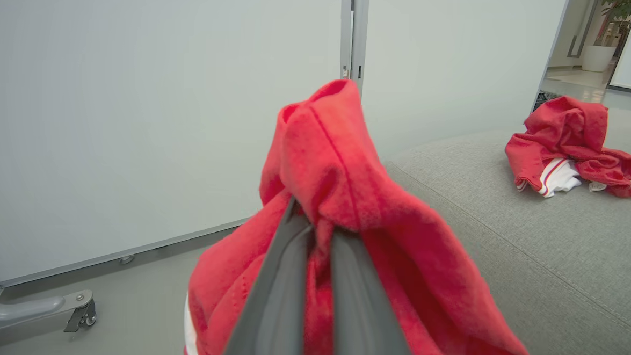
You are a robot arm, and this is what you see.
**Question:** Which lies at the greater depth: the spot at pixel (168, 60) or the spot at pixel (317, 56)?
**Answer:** The spot at pixel (317, 56)

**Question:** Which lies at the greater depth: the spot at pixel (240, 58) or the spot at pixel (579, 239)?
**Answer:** The spot at pixel (240, 58)

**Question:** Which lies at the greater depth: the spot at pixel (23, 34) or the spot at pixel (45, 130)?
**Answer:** The spot at pixel (45, 130)

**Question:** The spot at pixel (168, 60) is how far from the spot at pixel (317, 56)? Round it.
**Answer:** 35 cm

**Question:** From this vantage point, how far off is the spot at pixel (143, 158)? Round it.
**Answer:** 61 cm

